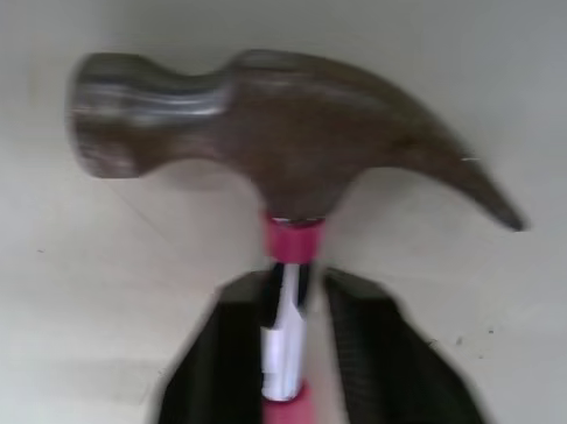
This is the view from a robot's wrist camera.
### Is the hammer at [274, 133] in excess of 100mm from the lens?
no

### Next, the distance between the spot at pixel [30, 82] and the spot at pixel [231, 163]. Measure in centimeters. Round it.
Straight line: 4cm.

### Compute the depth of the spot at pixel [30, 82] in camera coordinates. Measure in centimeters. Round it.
It's about 8cm away.

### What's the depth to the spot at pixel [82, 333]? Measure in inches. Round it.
The camera is 5in from the spot at pixel [82, 333].

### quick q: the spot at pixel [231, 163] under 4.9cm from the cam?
no

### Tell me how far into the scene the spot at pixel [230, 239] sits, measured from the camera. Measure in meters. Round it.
0.10m from the camera.

